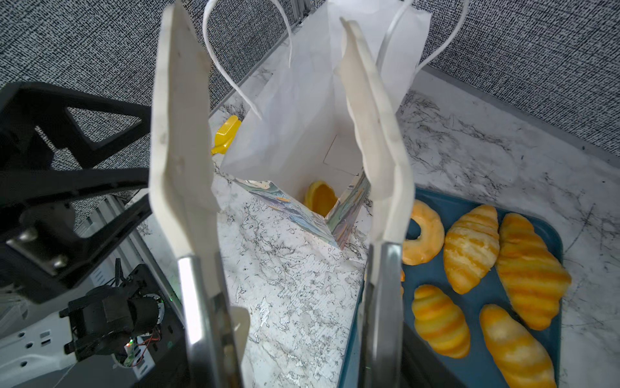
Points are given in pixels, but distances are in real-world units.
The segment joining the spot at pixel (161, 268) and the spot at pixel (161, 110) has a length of 0.522 metres.
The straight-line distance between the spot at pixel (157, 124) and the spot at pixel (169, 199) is 0.022 metres.
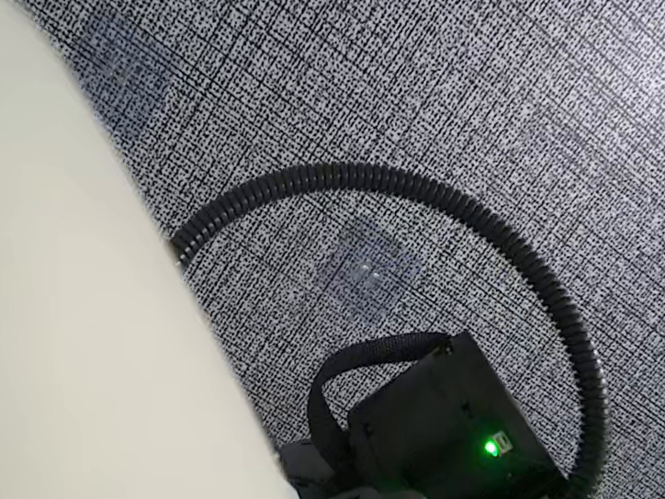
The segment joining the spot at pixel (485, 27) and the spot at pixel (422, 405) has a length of 0.313 metres.
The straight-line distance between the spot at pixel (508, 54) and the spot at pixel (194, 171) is 0.244 metres.
